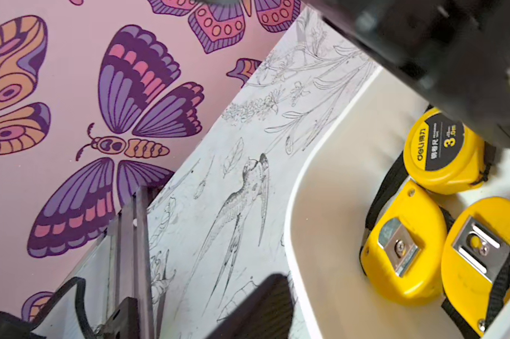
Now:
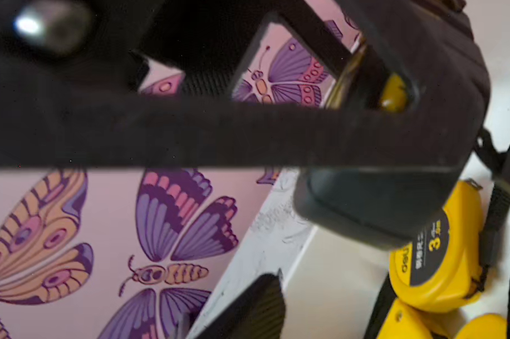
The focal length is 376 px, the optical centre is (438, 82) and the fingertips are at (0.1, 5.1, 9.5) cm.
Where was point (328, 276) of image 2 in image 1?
[344, 157]
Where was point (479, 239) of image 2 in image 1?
[485, 144]
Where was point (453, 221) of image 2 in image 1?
[467, 128]
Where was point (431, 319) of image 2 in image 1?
[436, 197]
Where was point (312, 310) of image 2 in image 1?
[325, 182]
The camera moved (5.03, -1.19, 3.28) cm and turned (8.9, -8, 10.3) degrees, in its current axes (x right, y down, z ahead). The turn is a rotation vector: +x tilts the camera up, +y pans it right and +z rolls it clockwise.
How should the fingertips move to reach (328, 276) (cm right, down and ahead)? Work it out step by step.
Same point in image 1: (344, 157)
Lens distortion: small
Without the rotation = (344, 157) rotated by (-8.9, 8, -10.3) degrees = (415, 229)
Parallax in x = 415 - 328 = 87 px
Pixels from centre = 415 - 438 = -23 px
Depth = (focal length * move right - pixels from centre * move ahead) / parallax = (376 * 5.03 - (-23) * 3.28) / 87 = (1891.28 - (-75.44)) / 87 = 1966.72 / 87 = 22.6 cm
Right of the camera ≈ -6.6 cm
Down from the camera ≈ 10.9 cm
Offset = (right, down, depth) - fingertips = (-6.6, 10.9, 22.6) - (0.1, 5.1, 9.5) = (-6.7, 5.8, 13.1) cm
Is that point where the fingertips would close? no
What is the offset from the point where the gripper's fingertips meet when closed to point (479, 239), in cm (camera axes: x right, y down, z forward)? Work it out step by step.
Same point in image 1: (485, 144)
Lens distortion: small
Without the rotation = (485, 144) rotated by (-8.9, 8, -10.3) degrees = (559, 194)
Parallax in x = 559 - 479 = 80 px
Pixels from centre = 559 - 438 = 121 px
Depth = (focal length * move right - pixels from centre * move ahead) / parallax = (376 * 5.03 - 121 * 3.28) / 80 = (1891.28 - 396.88) / 80 = 1494.4 / 80 = 18.7 cm
Right of the camera ≈ 2.0 cm
Down from the camera ≈ 7.3 cm
Offset = (right, down, depth) - fingertips = (2.0, 7.3, 18.7) - (0.1, 5.1, 9.5) = (1.9, 2.2, 9.2) cm
Is that point where the fingertips would close? no
